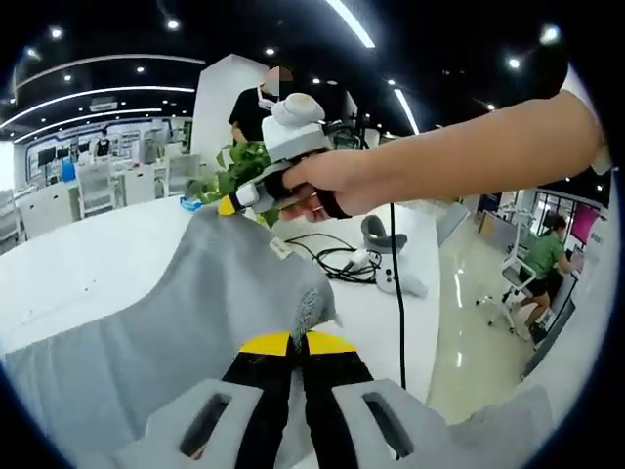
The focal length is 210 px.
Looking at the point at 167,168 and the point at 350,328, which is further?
the point at 167,168

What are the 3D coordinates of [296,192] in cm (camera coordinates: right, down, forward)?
(-1.2, -5.9, 26.4)

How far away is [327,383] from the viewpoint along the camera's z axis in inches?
2.43

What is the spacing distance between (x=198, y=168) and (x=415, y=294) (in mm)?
2811

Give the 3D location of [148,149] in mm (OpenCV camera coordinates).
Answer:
(-2411, -1362, 2293)

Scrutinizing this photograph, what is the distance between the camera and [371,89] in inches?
135.88

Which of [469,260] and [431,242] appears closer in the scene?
[431,242]

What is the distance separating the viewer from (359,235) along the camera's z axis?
0.74m

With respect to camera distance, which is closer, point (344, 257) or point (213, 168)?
point (344, 257)

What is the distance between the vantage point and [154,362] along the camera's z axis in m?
0.19

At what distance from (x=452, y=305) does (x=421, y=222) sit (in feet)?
4.21

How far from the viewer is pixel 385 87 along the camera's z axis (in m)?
3.23

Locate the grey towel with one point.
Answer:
[195, 323]

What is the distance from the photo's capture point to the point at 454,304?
1.70m

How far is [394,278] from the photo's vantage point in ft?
1.43

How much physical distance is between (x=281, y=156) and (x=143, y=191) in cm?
261.5

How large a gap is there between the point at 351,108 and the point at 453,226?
1.34m

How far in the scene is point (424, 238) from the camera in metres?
0.84
